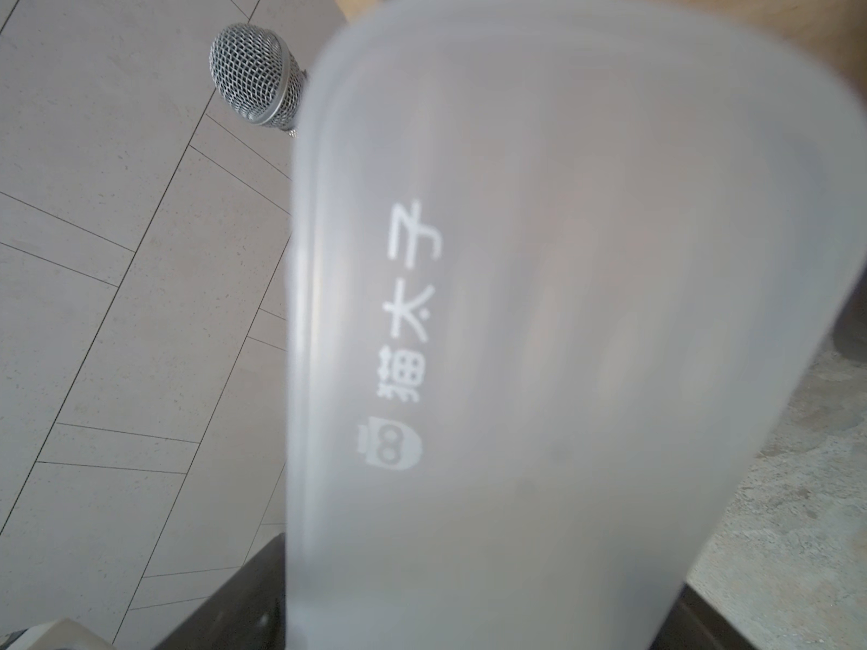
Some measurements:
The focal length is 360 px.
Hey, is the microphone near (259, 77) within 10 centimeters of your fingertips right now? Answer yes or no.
no
